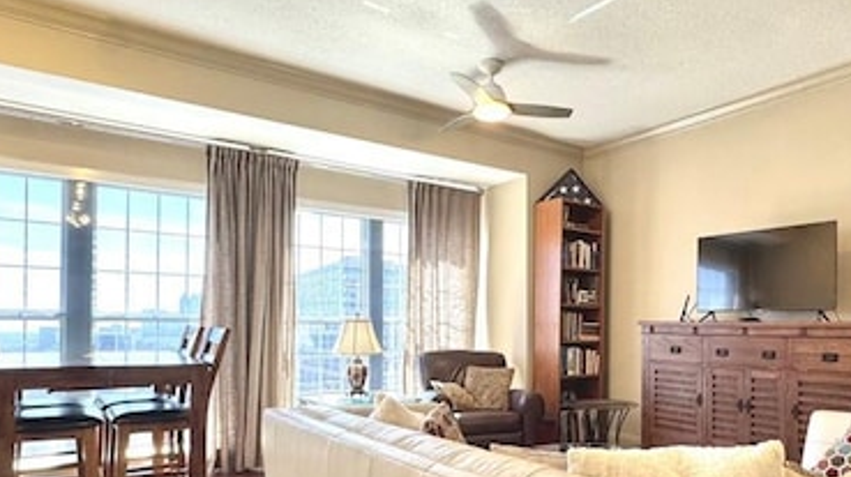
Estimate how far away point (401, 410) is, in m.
2.387
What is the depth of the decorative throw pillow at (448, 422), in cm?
224.6
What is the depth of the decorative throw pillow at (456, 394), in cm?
469.5
